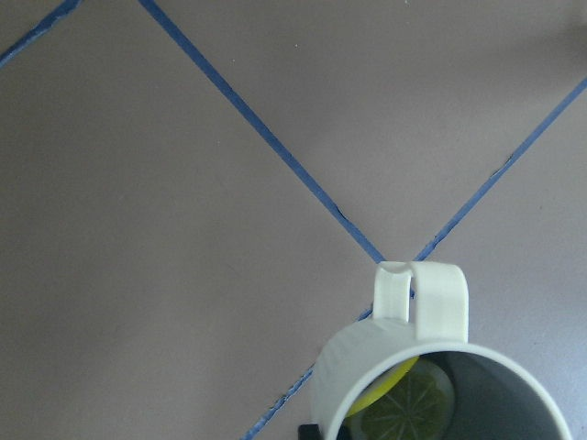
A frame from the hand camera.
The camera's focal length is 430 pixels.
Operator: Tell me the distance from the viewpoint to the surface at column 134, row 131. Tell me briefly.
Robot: Around 376 mm.
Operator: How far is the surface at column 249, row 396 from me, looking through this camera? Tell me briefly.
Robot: Estimated at 435 mm.
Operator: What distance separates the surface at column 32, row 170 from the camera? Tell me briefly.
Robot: Its depth is about 359 mm.
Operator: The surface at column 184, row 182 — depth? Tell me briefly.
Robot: The surface at column 184, row 182 sits about 392 mm away.
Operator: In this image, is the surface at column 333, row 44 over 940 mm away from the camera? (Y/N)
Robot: N
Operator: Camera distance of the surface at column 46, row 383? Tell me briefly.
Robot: 382 mm or so.
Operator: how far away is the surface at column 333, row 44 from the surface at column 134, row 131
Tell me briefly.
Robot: It's about 203 mm.
